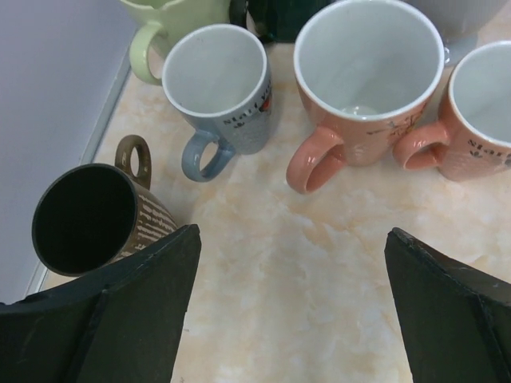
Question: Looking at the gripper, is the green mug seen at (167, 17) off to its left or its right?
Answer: left

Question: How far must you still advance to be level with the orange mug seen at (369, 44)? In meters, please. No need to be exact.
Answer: 0.13 m

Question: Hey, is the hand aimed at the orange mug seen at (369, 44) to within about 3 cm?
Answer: no

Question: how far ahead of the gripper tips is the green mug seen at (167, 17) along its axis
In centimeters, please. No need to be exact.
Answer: 17 cm

